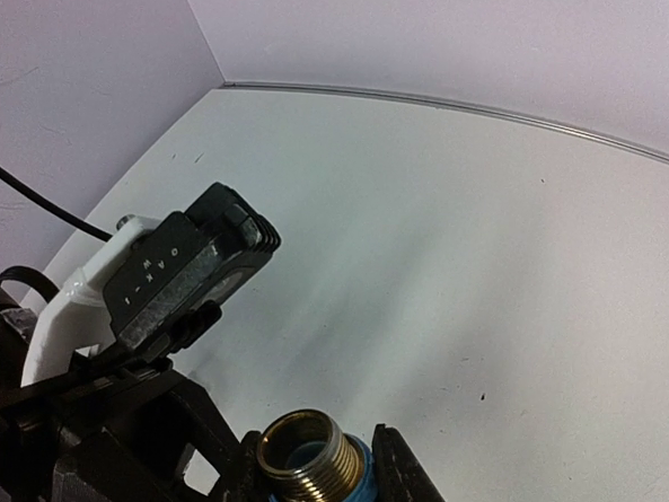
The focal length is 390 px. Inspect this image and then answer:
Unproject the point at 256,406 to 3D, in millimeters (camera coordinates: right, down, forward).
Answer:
(-68, 137, 320)

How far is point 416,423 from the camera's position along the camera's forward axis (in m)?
0.28

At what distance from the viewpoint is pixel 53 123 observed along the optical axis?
0.49 m

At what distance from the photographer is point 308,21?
21.78 inches

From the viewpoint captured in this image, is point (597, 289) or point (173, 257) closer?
point (173, 257)

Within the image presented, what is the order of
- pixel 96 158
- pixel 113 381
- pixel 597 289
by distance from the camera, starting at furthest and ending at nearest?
pixel 96 158, pixel 597 289, pixel 113 381

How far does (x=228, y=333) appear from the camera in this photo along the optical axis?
0.37 meters

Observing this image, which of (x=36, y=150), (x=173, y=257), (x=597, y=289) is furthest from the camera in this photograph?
(x=36, y=150)

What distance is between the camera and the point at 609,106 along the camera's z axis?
40.0 cm

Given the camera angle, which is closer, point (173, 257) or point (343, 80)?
point (173, 257)

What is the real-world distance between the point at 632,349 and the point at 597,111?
0.33 meters

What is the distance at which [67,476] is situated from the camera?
0.07 metres

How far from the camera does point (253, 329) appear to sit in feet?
1.21

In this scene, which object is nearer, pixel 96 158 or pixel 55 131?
pixel 55 131

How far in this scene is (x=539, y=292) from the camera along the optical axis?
319 millimetres

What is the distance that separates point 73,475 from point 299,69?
0.69m

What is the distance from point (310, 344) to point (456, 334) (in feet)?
0.42

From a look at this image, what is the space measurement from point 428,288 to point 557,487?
210 millimetres

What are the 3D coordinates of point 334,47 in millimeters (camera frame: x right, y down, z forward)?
(2, -330, 575)

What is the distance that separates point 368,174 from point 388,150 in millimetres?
49

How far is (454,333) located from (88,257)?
51.7cm

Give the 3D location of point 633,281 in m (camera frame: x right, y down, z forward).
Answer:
(0.286, 0.029, 0.296)

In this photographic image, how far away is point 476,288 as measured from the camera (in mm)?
338
